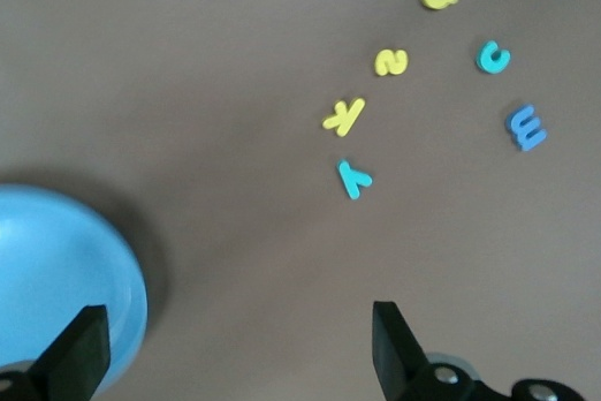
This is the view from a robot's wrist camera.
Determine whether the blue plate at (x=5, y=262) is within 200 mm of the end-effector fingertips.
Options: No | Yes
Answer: No
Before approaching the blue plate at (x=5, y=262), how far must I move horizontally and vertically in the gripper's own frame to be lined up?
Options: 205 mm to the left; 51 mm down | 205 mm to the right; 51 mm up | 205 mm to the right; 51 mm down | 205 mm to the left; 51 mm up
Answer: 205 mm to the left; 51 mm down
